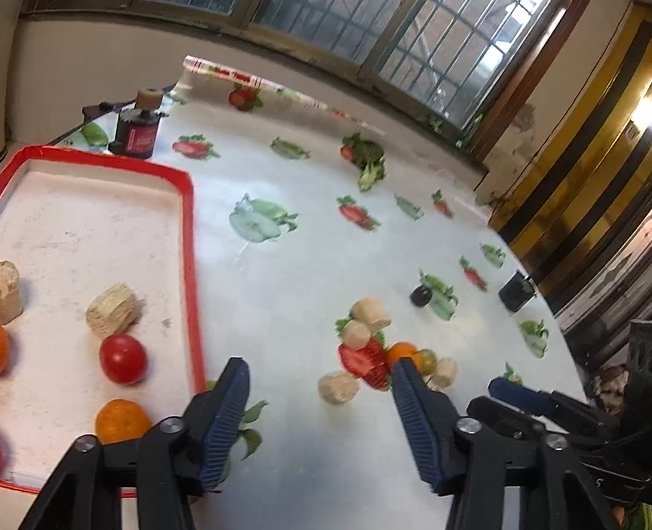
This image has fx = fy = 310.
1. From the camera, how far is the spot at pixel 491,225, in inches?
About 62.1 inches
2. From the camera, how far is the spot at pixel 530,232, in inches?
About 53.6 inches
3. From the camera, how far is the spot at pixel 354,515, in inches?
About 6.5 inches
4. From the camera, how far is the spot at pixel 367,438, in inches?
About 8.6 inches
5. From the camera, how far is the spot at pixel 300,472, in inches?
About 6.9 inches
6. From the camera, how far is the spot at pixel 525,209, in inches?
About 55.3 inches
